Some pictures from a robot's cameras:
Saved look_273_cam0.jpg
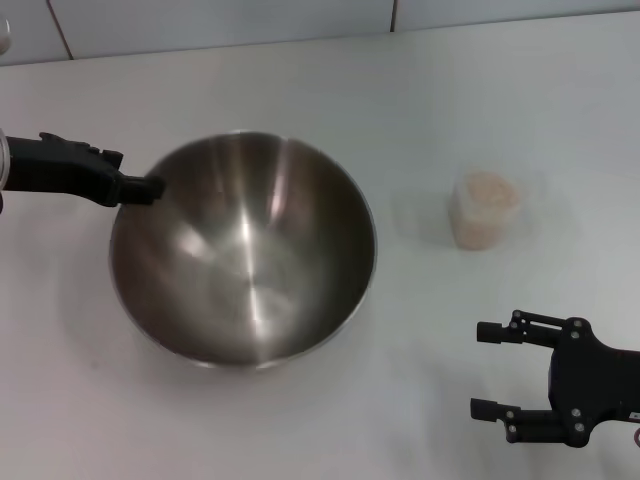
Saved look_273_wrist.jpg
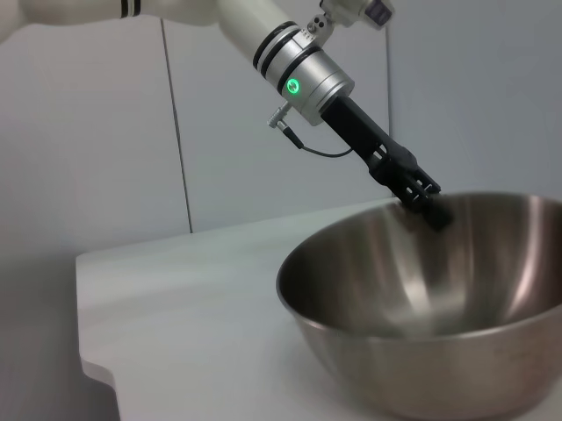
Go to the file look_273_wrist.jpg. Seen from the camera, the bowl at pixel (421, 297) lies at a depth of 45 centimetres.
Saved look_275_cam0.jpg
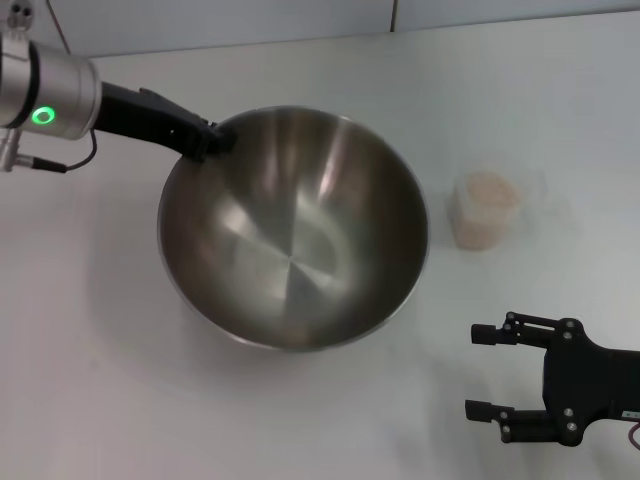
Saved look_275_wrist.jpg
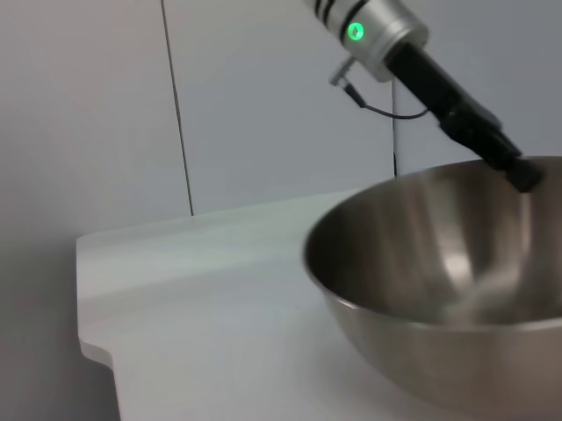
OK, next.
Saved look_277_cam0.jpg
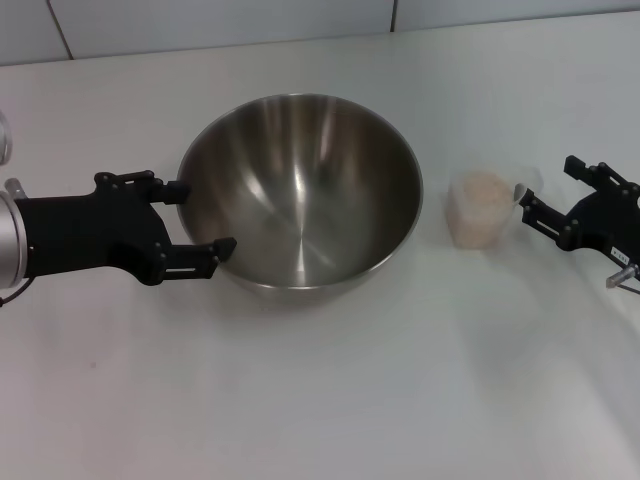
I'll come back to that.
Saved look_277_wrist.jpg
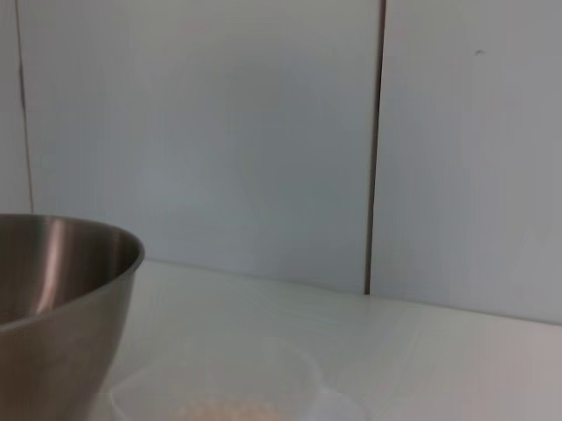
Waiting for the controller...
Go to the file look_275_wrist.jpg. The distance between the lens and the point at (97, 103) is 81 centimetres.
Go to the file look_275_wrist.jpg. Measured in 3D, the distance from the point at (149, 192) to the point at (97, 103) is 16 centimetres.
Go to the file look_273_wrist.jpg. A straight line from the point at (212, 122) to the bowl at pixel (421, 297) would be 54 centimetres long.
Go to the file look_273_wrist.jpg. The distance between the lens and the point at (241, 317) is 53 centimetres.
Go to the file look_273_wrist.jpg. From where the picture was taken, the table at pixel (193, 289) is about 62 centimetres away.
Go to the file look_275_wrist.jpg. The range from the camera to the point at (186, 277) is 60 centimetres.
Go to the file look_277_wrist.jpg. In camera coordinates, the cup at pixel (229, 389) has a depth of 32 centimetres.
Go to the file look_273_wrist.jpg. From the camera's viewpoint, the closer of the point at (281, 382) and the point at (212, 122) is the point at (281, 382).
